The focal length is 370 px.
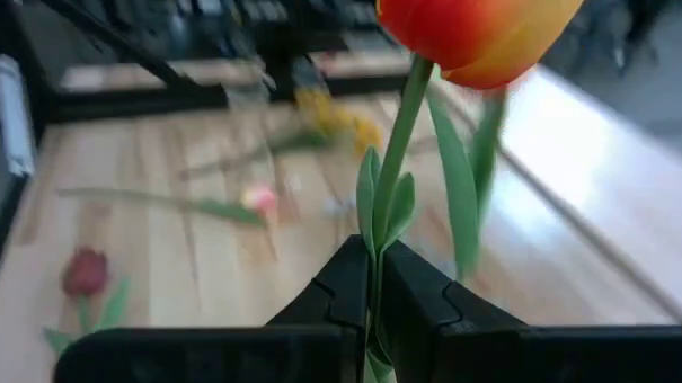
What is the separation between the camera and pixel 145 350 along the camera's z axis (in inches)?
1.38

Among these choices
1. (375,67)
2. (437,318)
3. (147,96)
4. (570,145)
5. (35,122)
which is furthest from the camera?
(375,67)

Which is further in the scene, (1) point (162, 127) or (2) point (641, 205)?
(1) point (162, 127)

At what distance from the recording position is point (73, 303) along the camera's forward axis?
357 mm

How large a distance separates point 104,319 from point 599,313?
0.52m

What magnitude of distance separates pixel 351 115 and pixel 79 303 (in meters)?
0.47

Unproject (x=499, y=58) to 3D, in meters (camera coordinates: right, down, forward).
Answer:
(0.037, -0.031, 0.085)

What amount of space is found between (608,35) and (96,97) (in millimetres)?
3718

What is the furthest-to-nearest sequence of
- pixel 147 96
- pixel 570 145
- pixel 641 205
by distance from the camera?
1. pixel 147 96
2. pixel 570 145
3. pixel 641 205

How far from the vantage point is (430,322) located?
60mm

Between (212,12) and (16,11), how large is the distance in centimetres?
253.6

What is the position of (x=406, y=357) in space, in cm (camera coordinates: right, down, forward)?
(1.3, 3.4, 7.4)

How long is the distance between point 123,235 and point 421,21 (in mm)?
440

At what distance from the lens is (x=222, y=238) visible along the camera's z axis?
17.06 inches

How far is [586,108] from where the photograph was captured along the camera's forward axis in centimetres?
45.1

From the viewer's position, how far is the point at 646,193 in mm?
344

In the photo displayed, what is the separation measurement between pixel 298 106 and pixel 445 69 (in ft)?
1.95

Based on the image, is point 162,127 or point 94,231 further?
point 162,127

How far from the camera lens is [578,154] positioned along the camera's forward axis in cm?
37.9

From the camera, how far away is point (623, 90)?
9.138ft

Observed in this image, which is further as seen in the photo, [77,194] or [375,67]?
[375,67]

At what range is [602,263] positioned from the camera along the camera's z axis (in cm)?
46.4

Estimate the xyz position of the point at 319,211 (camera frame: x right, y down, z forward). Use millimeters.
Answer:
(-28, 25, 481)
